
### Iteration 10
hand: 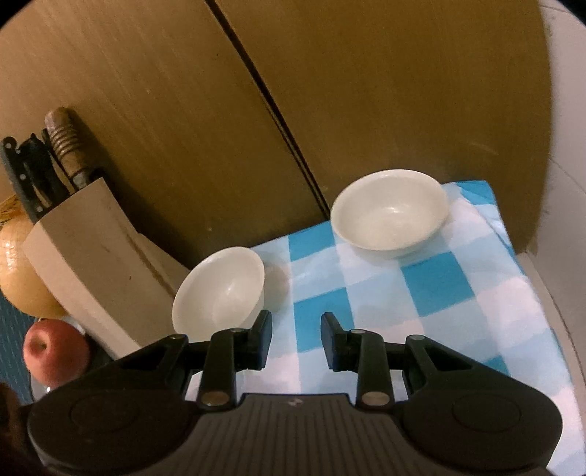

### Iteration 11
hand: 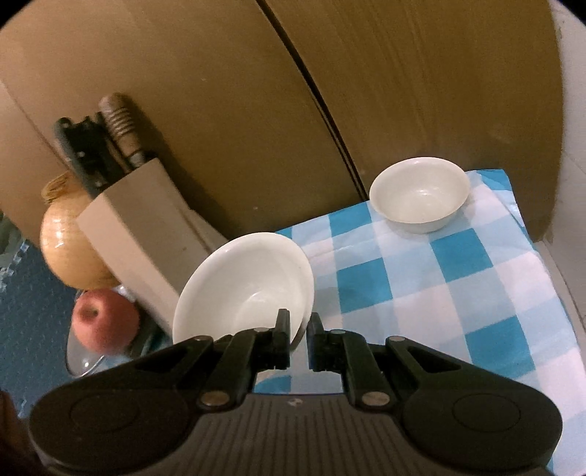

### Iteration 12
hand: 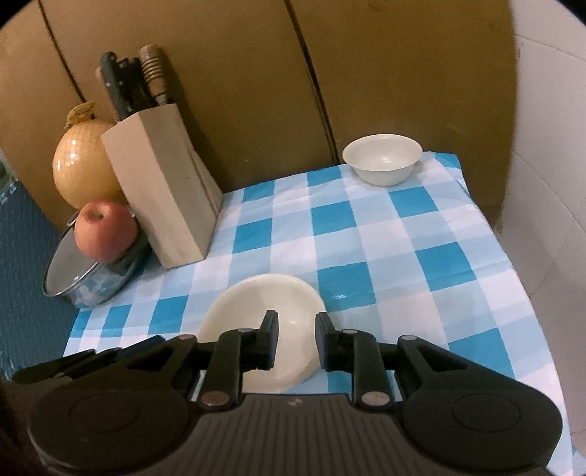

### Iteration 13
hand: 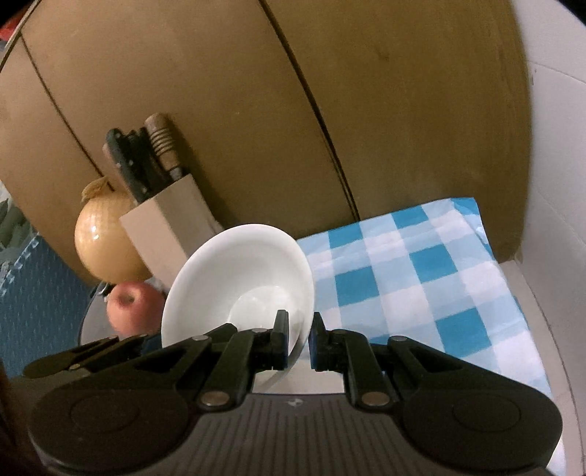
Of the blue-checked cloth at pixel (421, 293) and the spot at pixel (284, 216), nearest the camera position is the blue-checked cloth at pixel (421, 293).
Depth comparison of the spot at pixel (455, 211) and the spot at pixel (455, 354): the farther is the spot at pixel (455, 211).
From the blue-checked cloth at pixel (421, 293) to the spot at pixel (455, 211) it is 6.7 inches.
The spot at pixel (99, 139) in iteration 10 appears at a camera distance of 9.5 inches.
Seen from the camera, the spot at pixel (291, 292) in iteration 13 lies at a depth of 6.5 inches.
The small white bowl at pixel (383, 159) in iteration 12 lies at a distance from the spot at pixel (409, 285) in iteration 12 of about 9.0 inches.
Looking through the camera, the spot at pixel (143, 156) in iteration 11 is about 11.2 inches away.
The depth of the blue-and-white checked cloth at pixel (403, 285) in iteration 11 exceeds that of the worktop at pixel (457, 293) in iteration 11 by 1.4 inches.
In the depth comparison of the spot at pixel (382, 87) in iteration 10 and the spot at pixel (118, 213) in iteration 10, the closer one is the spot at pixel (382, 87) in iteration 10.
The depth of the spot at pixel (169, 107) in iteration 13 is 12.9 inches.
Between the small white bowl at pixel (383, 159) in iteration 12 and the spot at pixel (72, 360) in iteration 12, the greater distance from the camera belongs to the small white bowl at pixel (383, 159) in iteration 12.
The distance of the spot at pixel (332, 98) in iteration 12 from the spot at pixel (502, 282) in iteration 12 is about 13.3 inches.
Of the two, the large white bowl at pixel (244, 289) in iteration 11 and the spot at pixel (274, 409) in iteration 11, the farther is the large white bowl at pixel (244, 289) in iteration 11.
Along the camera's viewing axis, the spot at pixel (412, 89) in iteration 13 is 12.0 inches out.
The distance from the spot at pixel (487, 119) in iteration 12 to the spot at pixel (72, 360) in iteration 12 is 25.3 inches.
